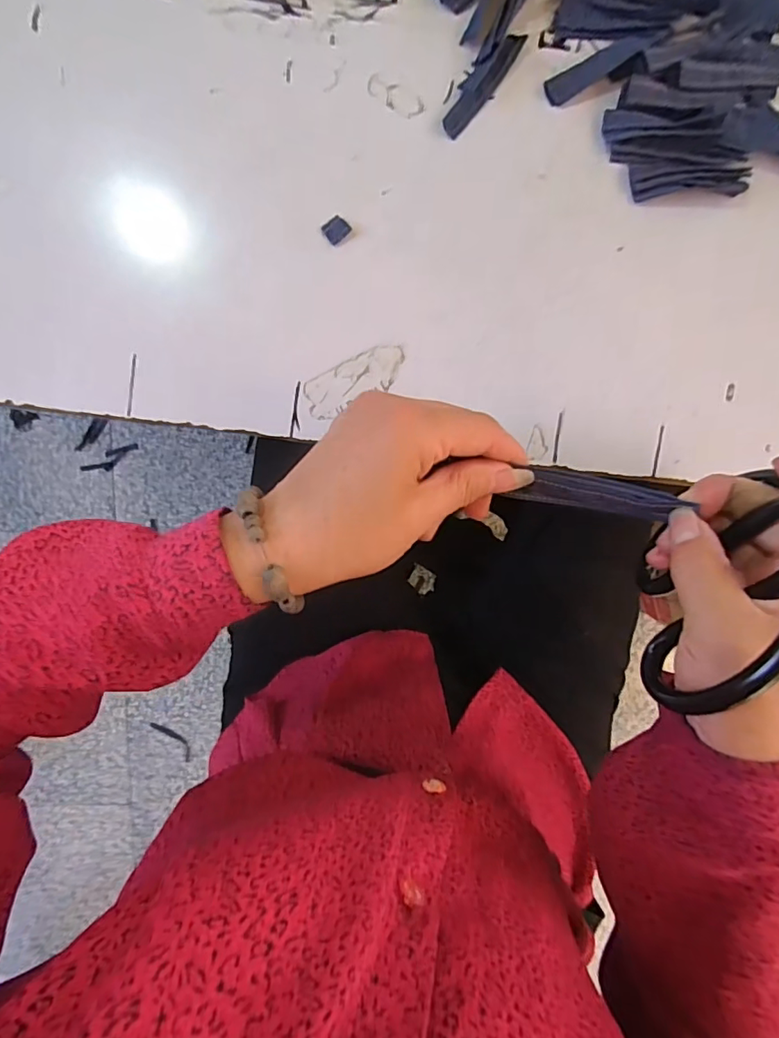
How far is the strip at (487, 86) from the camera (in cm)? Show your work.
Endpoints: (524, 35), (446, 135)
True span ≈ 6.5 cm
Apparent span = √((524 − 446)² + (135 − 35)²) = 127 px
Focal length ≈ 530 px
Distance = focal length × true span / apparent span = 530 × 6.5 / 127 = 27.1 cm
